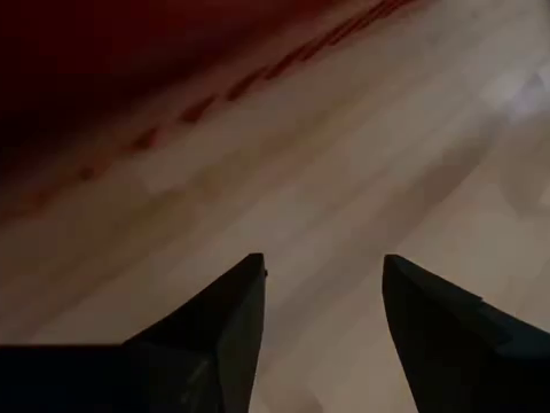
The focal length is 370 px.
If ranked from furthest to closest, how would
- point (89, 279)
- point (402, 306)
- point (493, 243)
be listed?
1. point (493, 243)
2. point (89, 279)
3. point (402, 306)

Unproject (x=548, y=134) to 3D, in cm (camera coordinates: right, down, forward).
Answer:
(29.4, -7.7, 37.8)

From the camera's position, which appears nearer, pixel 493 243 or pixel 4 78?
pixel 4 78

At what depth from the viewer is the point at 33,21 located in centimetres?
22.0

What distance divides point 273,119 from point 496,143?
230 millimetres

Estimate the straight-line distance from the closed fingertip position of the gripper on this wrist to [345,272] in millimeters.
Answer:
151

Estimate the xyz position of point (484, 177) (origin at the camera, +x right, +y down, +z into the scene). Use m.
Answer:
(0.191, -0.027, 0.326)

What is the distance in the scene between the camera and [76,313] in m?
0.194

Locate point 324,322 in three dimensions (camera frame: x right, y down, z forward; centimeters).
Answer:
(3.3, 7.6, 24.0)

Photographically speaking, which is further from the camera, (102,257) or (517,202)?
(517,202)

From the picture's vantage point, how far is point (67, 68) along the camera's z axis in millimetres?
221

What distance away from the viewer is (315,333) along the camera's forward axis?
0.237 metres

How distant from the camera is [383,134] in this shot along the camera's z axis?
294 millimetres

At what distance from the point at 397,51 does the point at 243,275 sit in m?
0.301

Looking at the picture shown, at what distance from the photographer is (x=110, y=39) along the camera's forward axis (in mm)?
233

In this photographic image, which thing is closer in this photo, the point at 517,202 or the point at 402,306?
the point at 402,306

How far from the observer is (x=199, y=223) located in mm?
227

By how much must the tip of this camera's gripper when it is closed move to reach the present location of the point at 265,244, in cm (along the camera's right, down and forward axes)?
(-2.3, 0.5, 13.0)

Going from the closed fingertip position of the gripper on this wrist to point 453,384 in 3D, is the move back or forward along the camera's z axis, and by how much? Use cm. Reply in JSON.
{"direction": "back", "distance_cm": 4.1}

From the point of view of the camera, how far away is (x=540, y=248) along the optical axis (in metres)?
0.334

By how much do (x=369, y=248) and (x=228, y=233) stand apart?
104 mm

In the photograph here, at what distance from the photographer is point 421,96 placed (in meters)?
0.320

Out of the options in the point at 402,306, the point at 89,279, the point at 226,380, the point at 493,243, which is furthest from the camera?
the point at 493,243

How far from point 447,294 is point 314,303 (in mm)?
169

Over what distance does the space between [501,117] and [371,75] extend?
0.509 feet

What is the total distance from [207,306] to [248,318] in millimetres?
11

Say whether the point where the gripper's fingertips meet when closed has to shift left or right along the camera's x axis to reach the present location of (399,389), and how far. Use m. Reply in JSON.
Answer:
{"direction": "right", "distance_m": 0.069}
